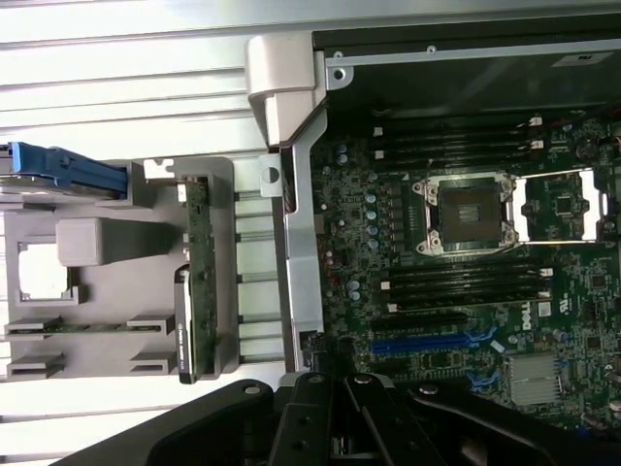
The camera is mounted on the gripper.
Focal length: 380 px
Q1. Out of the gpu @ (199, 276) and the spot at pixel (513, 332), which is closer in?
A: the spot at pixel (513, 332)
B: the gpu @ (199, 276)
A1. B

Q2. Out of the spot at pixel (193, 305) and the spot at pixel (528, 348), which is closer in?
A: the spot at pixel (193, 305)
B: the spot at pixel (528, 348)
A2. A

Q3. Out of the motherboard @ (456, 290) and the spot at pixel (193, 212), which is closer in?
A: the spot at pixel (193, 212)
B: the motherboard @ (456, 290)
A3. A

Q4. Out of the spot at pixel (127, 387) and the spot at pixel (539, 31), which is closer in?
A: the spot at pixel (127, 387)
B: the spot at pixel (539, 31)
A4. B

